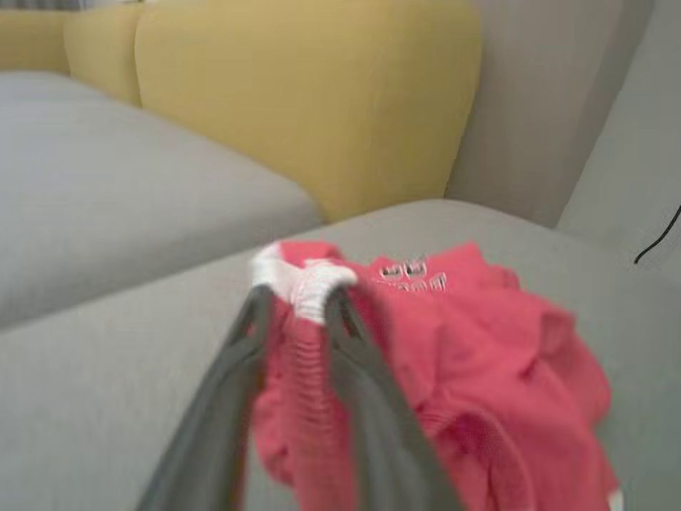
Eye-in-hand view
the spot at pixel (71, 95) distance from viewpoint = 117.3 centimetres.
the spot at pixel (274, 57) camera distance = 67.9 centimetres.
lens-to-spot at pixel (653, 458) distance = 21.6 centimetres.
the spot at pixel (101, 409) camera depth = 17.5 centimetres.
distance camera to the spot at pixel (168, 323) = 24.5 centimetres.
